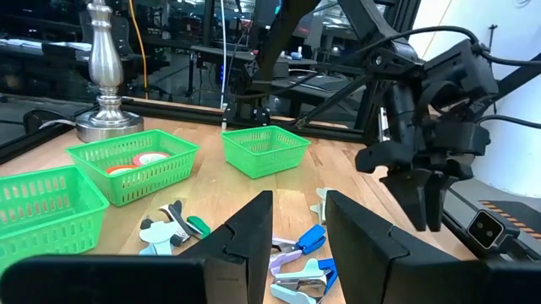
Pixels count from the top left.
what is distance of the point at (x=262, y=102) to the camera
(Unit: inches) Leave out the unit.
29.1
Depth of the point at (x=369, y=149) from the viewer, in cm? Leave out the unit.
35.0
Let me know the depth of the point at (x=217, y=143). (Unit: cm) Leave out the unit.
62.6
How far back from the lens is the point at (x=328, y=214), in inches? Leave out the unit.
3.9
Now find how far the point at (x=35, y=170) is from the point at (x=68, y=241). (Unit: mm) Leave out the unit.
221
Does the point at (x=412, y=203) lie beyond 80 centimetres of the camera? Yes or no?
No
